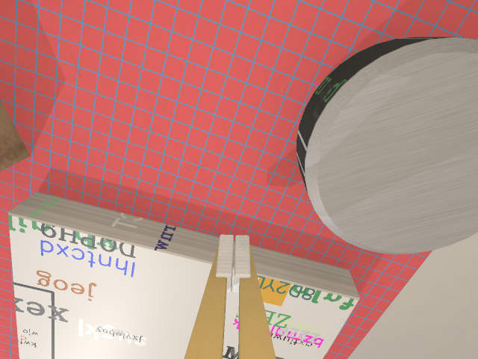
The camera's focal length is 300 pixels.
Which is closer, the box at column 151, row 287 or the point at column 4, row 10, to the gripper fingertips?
The box at column 151, row 287 — that one's closer.

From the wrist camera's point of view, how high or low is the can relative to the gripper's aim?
A correction of 48 mm up.

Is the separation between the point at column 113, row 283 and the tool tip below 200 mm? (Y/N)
Y

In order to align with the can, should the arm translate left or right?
Right, that's it.

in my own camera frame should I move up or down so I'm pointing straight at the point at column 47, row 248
It's down.

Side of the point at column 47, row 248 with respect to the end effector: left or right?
My answer: left.

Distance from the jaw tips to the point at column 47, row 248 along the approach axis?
11 mm forward.

